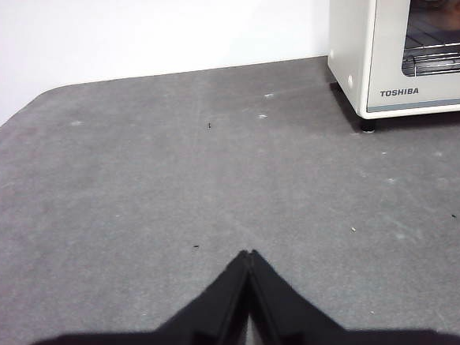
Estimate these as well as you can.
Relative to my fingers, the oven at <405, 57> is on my right.
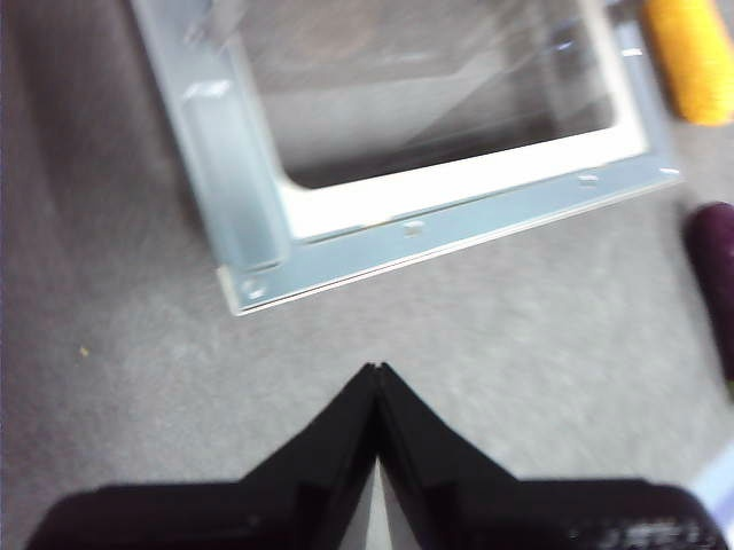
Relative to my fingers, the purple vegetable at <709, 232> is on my right.
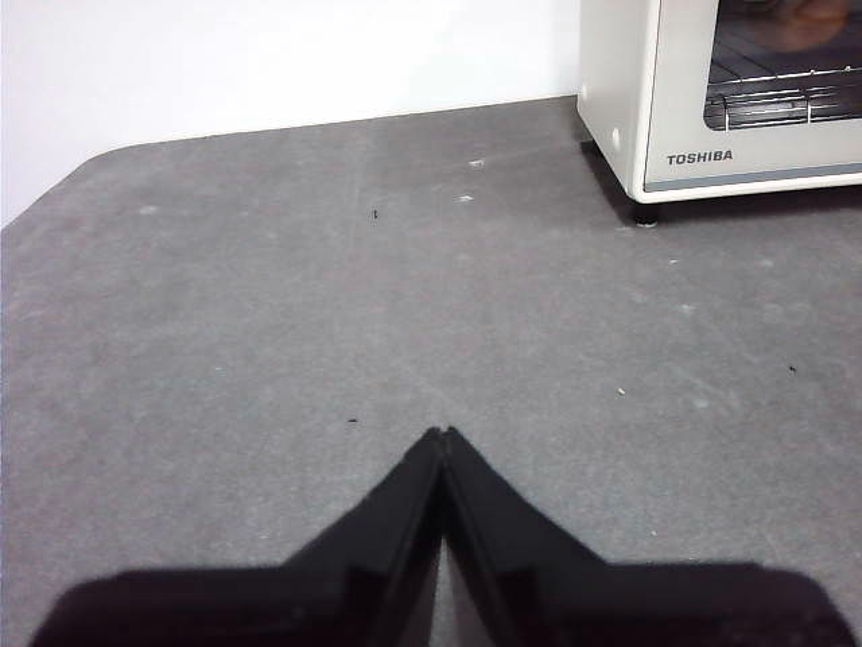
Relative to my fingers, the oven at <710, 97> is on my right.
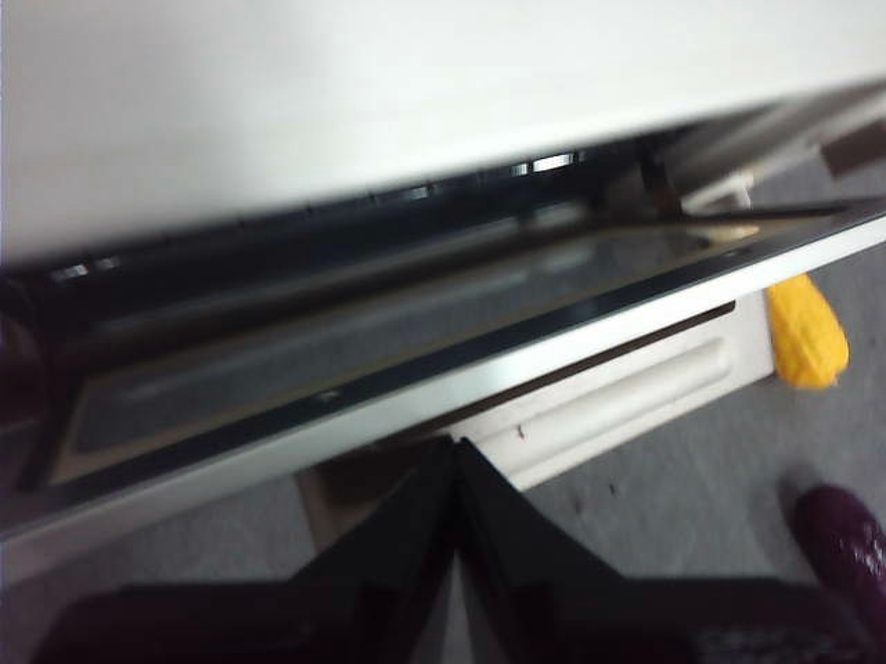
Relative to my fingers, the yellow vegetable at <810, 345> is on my right.
